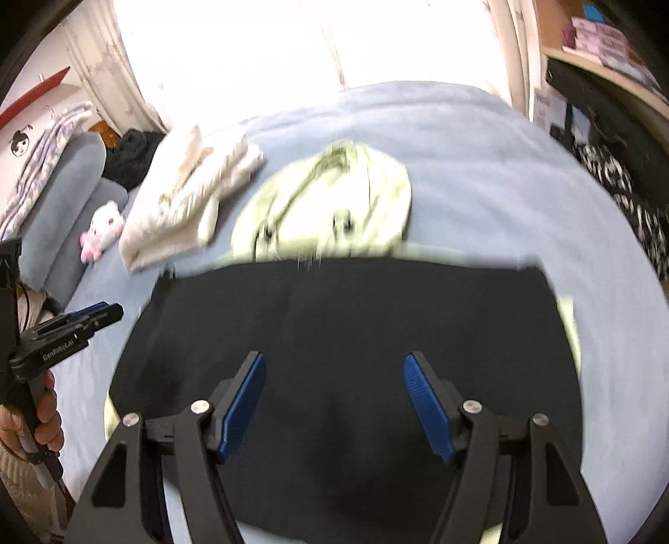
camera range to the spot at pixel column 410, row 238 (meters): 0.289
camera range to the spot at pixel column 203, row 349 (meters): 0.242
camera range to the spot at pixel column 141, row 394 (meters): 0.232
camera range to the spot at pixel column 136, row 339 (meters): 0.290
camera range to the spot at pixel column 356, row 496 (meters): 0.145
camera range to the spot at pixel column 443, row 372 (meters): 0.180
straight-line distance the spot at pixel column 443, row 372 to the spot at pixel column 356, row 496 (meters): 0.120
